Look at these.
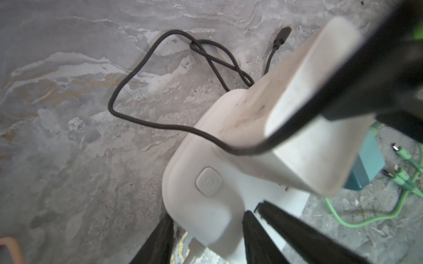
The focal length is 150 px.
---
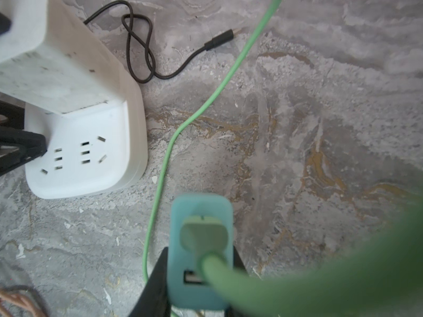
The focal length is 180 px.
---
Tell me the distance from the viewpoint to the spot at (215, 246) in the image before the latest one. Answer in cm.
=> 9.0cm.
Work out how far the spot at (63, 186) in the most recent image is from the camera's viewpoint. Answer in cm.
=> Close to 12.0cm.
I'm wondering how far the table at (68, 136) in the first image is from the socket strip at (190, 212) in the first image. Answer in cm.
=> Roughly 9.6cm in a straight line.
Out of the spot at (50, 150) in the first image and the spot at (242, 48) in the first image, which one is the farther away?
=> the spot at (242, 48) in the first image
